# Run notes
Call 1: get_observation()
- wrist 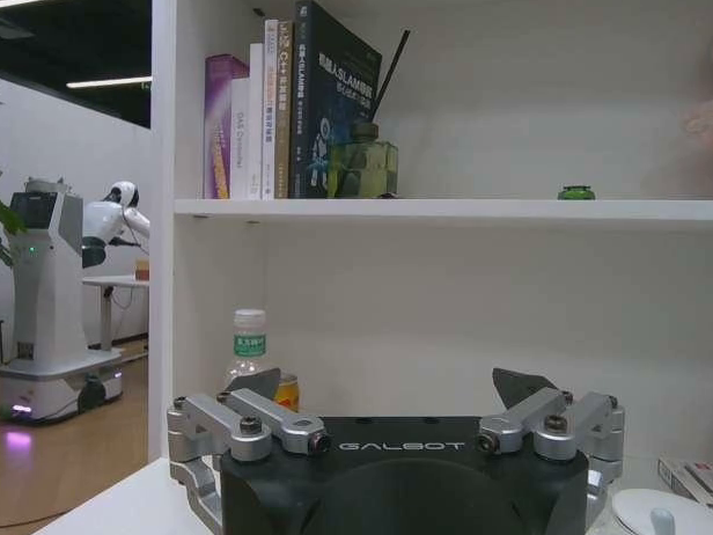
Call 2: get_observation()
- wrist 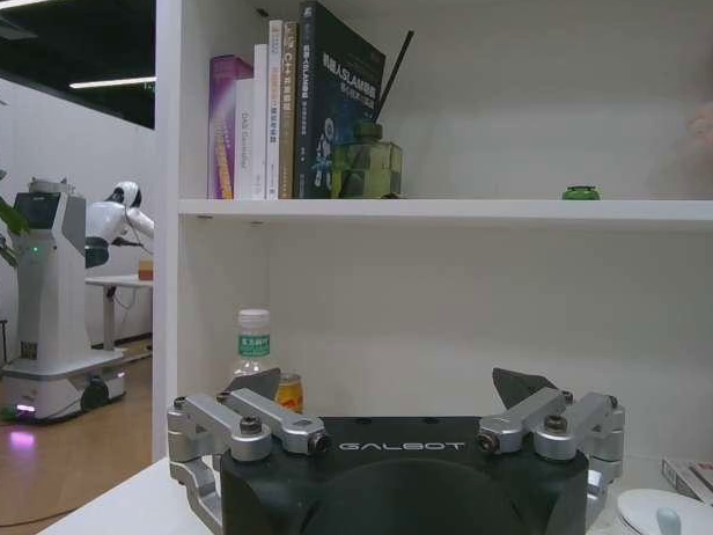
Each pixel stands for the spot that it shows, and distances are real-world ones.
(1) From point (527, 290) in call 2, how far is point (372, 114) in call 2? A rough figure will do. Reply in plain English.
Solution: Roughly 37 centimeters in a straight line.
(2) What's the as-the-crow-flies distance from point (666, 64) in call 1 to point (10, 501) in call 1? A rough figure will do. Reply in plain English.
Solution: ~246 centimeters
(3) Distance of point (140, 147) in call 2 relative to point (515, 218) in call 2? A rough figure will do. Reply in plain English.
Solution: It comes to 497 centimeters.
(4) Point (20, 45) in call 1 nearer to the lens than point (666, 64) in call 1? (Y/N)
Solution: N
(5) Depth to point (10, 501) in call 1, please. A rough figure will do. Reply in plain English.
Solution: The camera is 180 centimeters from point (10, 501) in call 1.
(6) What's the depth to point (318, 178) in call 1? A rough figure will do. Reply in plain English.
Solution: Depth: 62 centimeters.
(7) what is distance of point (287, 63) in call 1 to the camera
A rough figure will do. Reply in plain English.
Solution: 59 centimeters, roughly.
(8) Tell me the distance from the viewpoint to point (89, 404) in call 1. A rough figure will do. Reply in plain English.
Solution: Roughly 274 centimeters.
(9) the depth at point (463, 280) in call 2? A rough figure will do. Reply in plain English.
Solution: About 72 centimeters from the camera.
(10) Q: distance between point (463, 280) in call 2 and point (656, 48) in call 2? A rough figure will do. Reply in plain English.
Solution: It comes to 42 centimeters.
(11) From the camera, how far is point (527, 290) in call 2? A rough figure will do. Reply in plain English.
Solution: Looks like 69 centimeters.
